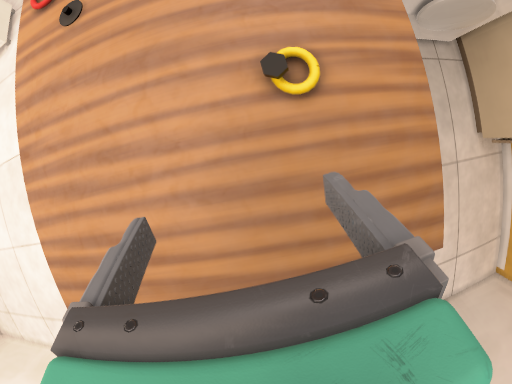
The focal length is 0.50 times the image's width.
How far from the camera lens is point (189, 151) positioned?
36.5 cm

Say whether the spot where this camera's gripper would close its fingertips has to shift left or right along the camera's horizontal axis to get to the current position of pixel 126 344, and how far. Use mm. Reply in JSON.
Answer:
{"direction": "left", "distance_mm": 20}

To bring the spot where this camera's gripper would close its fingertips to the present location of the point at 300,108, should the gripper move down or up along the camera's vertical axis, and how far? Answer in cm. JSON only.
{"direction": "up", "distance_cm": 13.3}

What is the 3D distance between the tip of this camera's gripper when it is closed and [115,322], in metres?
0.101

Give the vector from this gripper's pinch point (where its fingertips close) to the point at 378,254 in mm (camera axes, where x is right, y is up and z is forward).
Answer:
(46, -6, -89)

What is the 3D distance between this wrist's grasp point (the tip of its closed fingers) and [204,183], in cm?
23.1

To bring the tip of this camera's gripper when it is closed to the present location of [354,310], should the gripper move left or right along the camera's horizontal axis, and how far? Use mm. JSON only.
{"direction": "right", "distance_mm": 35}

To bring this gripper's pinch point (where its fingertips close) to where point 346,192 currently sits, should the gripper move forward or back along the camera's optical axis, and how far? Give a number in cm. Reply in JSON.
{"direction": "back", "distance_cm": 3.1}

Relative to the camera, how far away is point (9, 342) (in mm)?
1300

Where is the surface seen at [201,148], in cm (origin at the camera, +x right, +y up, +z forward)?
(-8.0, 6.4, 36.4)

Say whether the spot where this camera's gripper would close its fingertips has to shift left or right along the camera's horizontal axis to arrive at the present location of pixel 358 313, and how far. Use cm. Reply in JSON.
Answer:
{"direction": "right", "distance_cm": 3.5}

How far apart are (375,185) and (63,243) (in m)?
0.576

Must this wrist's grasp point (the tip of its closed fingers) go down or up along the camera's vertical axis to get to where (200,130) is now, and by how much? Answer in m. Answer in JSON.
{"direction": "up", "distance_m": 0.101}

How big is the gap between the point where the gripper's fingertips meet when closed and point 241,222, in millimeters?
233

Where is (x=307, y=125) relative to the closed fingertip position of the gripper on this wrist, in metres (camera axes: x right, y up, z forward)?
(0.088, 0.108, 0.207)

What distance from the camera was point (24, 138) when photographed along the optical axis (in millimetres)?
359

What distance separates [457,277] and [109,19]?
203.5 centimetres

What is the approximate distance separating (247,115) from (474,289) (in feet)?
6.275

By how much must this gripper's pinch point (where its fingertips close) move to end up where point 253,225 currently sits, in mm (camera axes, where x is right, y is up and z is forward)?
(9, -40, 230)

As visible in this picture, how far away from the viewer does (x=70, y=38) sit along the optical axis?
33.0 cm
